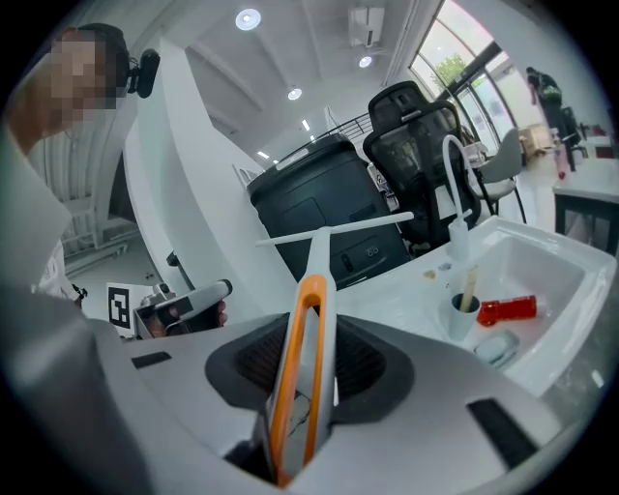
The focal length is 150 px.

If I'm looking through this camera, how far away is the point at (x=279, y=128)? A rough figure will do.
4381 mm
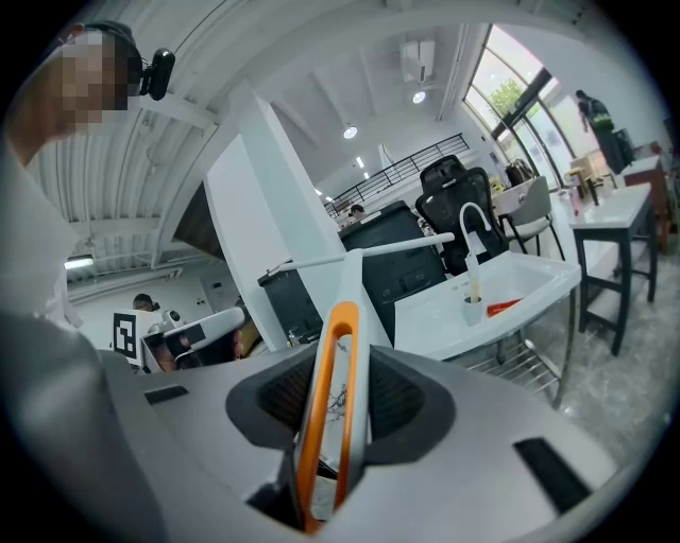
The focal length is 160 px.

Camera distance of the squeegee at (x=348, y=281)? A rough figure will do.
131 mm
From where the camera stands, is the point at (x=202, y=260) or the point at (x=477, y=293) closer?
the point at (x=477, y=293)
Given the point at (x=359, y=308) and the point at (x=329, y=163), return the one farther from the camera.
the point at (x=329, y=163)
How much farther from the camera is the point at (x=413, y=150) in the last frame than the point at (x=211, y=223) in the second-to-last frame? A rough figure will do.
4208 mm
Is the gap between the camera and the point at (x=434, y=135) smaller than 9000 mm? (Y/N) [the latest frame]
Y
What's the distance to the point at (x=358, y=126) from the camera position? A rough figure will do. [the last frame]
4355 mm
